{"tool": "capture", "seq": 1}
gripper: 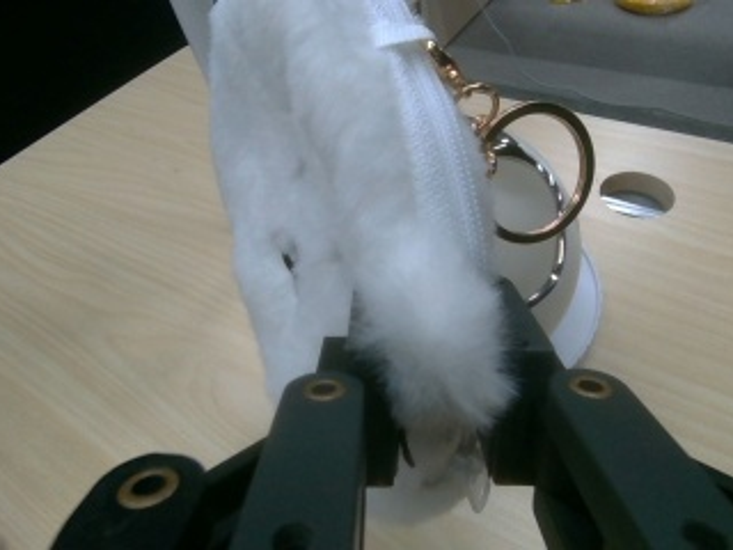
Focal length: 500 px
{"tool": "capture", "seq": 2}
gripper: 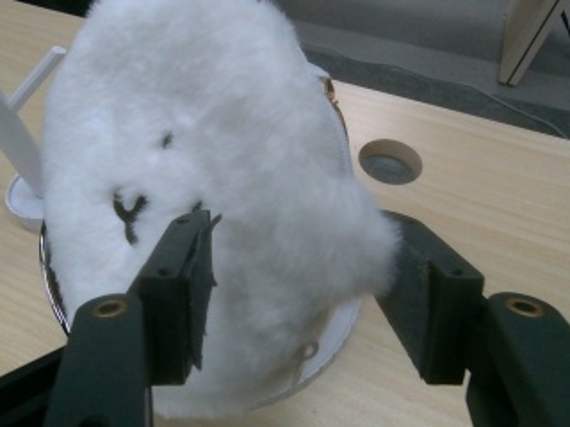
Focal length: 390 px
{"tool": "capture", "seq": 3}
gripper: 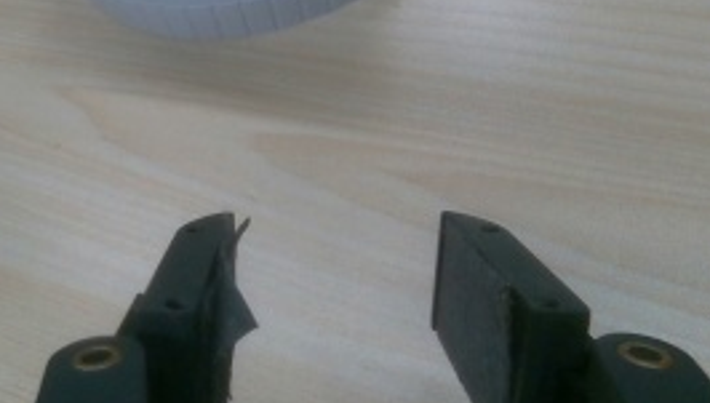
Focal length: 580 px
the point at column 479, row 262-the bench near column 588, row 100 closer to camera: The point at column 479, row 262.
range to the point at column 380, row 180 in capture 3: 17.2 centimetres.
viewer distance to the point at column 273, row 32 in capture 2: 10.6 centimetres.
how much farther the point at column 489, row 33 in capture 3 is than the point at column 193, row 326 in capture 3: 12.5 centimetres.
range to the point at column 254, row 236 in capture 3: 16.7 centimetres.
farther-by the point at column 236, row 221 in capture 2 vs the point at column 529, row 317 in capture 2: 3.2 centimetres.
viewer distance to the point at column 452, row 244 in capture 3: 9.9 centimetres.
